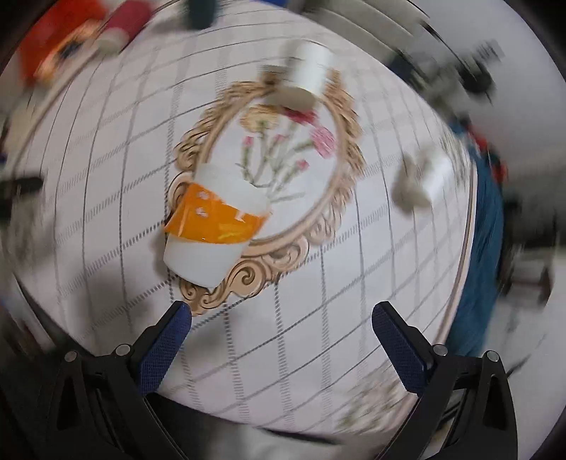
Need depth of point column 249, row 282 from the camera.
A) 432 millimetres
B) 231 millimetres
B
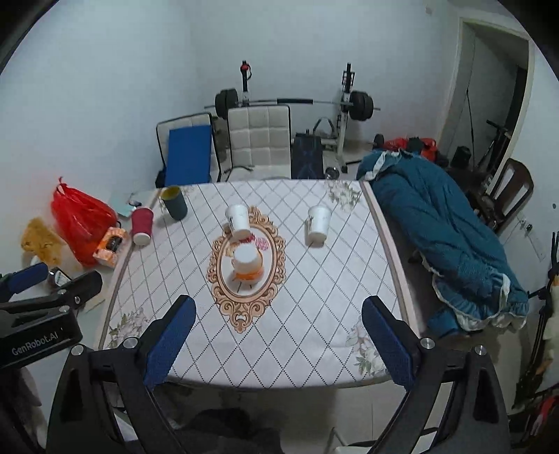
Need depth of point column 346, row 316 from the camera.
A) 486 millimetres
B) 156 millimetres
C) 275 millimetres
A
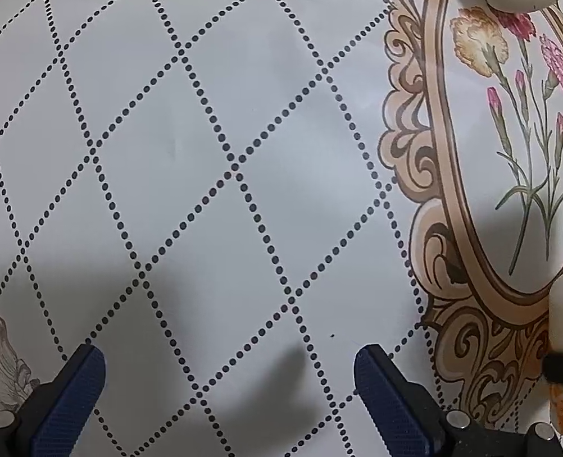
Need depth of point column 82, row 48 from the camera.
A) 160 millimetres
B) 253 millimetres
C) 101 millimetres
A
